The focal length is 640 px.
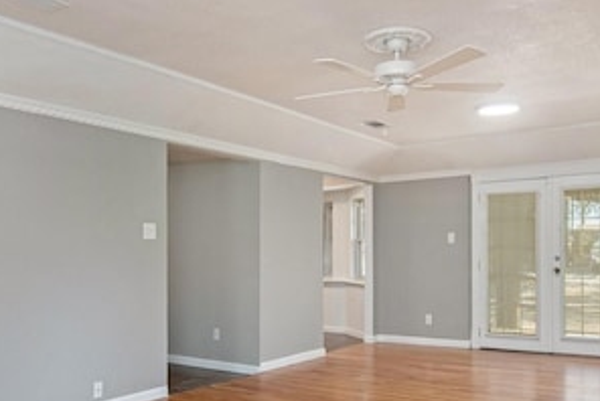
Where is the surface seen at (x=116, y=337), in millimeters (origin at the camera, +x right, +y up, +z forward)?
(-1413, -1066, 4885)

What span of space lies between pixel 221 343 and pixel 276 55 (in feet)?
11.1

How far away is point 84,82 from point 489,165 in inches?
192

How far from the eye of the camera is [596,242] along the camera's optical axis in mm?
6917

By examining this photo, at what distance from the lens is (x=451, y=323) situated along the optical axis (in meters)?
7.79

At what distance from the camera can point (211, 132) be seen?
5.61 metres

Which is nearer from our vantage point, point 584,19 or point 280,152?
point 584,19

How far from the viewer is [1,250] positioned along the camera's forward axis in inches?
164

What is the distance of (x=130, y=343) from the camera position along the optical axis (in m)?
5.00

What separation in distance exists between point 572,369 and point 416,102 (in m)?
3.10

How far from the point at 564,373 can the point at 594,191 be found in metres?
2.17

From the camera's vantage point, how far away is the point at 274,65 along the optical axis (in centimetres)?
434

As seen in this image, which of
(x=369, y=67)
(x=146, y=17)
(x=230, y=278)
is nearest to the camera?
(x=146, y=17)

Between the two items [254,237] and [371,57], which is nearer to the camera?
[371,57]

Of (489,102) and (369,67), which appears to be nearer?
(369,67)

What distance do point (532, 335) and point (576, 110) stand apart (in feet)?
9.35

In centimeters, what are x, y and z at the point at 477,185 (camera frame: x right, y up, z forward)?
(216, 17, 772)

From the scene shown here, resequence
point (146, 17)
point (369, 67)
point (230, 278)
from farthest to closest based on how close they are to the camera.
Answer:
point (230, 278) → point (369, 67) → point (146, 17)

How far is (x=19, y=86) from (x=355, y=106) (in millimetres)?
2661

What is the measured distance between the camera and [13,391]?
4153 mm

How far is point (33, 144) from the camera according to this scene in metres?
4.40

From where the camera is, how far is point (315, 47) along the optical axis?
155 inches

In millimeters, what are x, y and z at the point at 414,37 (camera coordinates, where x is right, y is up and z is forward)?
(649, 907, 3662)
